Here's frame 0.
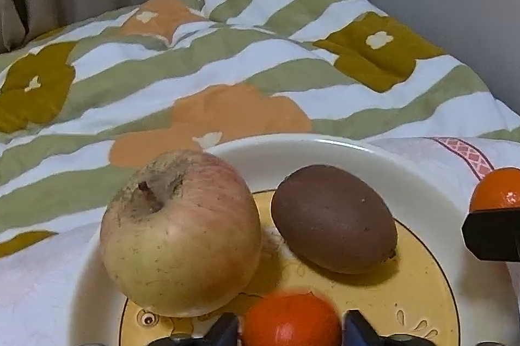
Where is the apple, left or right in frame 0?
Left.
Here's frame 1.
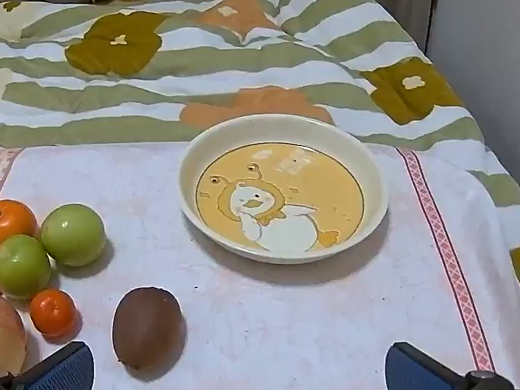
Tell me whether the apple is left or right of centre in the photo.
Left.
